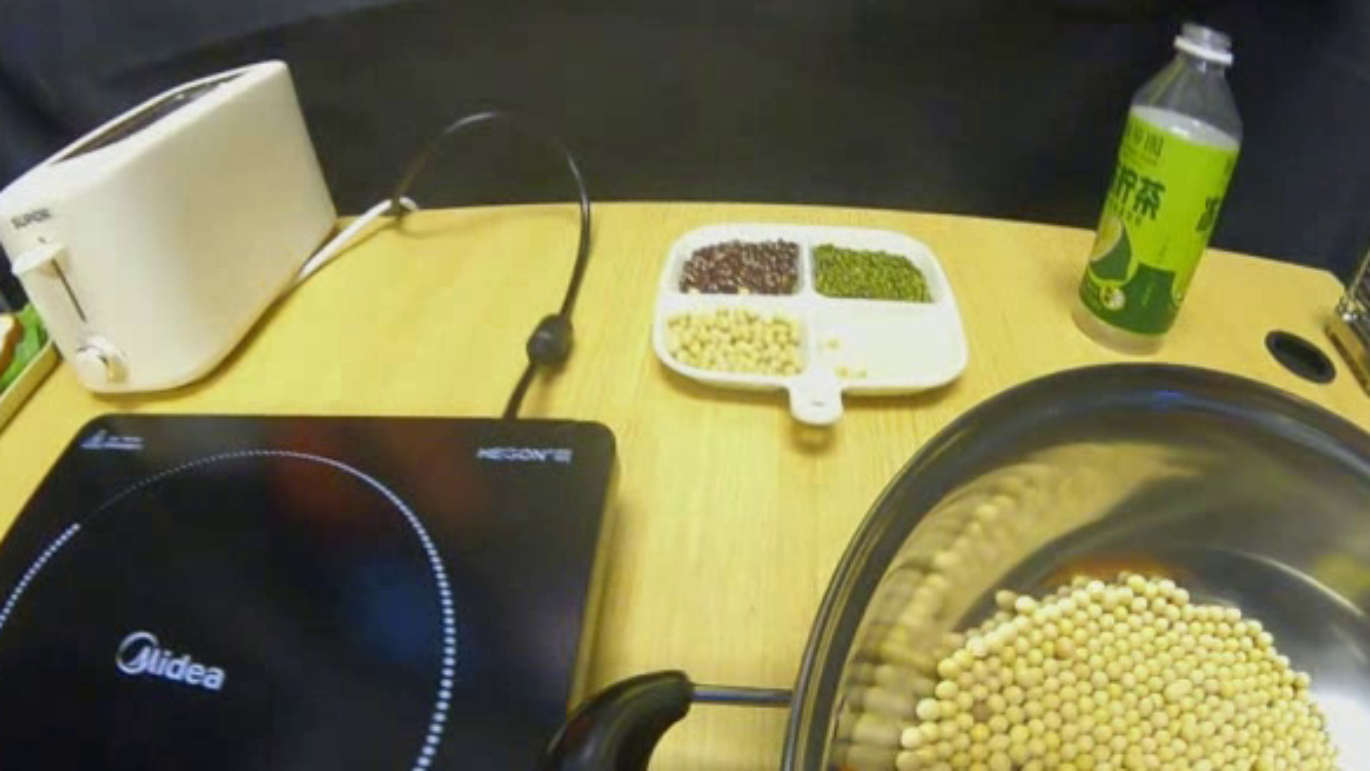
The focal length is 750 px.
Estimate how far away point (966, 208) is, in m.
0.54
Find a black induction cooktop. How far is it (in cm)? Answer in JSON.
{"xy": [262, 647], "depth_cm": 18.7}
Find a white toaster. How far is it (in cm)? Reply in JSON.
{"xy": [168, 224], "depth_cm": 29.2}
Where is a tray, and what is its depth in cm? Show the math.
Position in the image: (877, 346)
Edge pixels: (654, 315), (961, 332)
Size in pixels = √((961 - 654)² + (332 - 315)²) = 307 px
Real size ≈ 15.4 cm
Distance = focal length · real size / size in pixels = 750 · 15.4 / 307 = 37.6 cm
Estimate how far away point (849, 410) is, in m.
0.33
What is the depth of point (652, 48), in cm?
45.9
